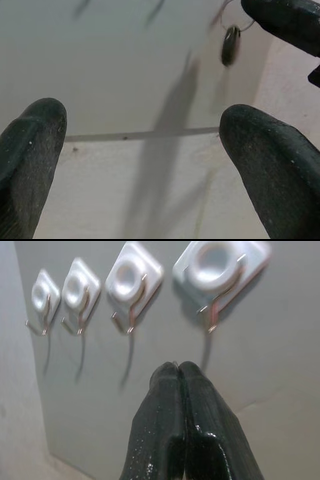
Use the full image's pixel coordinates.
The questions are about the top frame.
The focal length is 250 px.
From one end to the other, the dark key near column 229, row 45 is roughly 4 centimetres.
Looking through the camera, the dark key near column 229, row 45 is about 25 centimetres away.
